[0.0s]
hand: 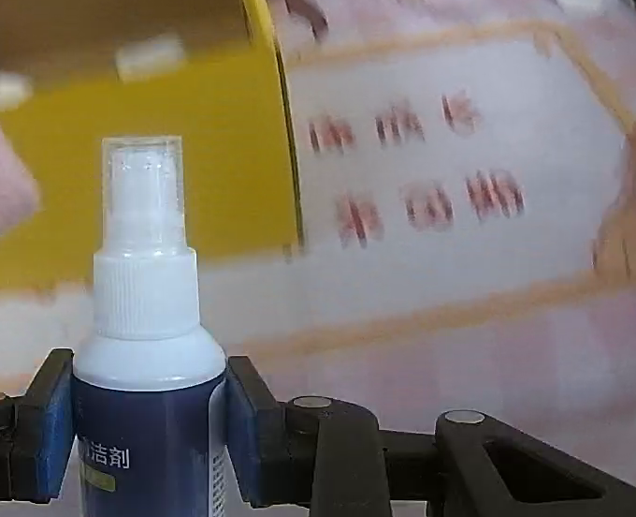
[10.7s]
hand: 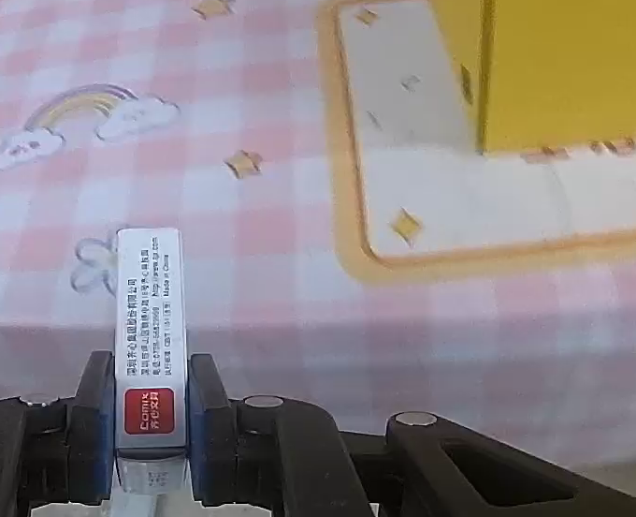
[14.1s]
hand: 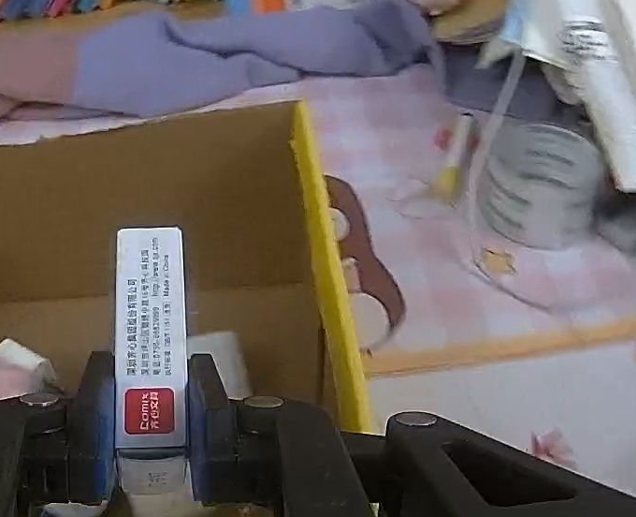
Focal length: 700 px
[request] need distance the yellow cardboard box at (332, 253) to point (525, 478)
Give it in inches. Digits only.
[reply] 6.6
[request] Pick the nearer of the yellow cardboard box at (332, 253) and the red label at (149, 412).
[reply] red label
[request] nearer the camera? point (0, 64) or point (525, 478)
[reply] point (525, 478)
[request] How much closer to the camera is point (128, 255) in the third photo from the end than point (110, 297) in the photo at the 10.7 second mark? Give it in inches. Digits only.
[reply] 6.7
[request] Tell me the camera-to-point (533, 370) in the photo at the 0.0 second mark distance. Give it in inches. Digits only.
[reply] 11.2
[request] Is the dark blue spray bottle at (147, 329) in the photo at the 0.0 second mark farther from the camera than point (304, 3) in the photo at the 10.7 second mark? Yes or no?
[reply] No
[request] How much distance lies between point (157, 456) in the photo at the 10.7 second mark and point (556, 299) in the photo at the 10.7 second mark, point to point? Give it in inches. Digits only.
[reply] 7.7
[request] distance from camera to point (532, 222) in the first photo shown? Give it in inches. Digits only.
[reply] 13.1
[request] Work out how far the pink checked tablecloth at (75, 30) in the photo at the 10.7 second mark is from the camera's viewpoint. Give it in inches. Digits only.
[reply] 16.2
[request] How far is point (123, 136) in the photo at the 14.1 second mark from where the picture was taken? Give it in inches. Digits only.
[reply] 12.7
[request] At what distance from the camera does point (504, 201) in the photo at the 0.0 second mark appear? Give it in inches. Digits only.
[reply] 13.5
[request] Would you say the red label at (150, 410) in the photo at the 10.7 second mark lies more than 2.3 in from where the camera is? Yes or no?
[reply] Yes
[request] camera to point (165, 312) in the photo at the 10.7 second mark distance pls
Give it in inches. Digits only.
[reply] 5.1
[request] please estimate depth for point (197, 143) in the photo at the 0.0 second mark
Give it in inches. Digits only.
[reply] 10.5
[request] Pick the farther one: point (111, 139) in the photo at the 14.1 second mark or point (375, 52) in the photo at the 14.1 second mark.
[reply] point (375, 52) in the photo at the 14.1 second mark
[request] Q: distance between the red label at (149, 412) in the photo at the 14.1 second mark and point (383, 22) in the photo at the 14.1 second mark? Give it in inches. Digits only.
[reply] 21.0
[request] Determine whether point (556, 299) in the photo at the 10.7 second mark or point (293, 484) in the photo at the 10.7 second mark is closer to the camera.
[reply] point (293, 484) in the photo at the 10.7 second mark
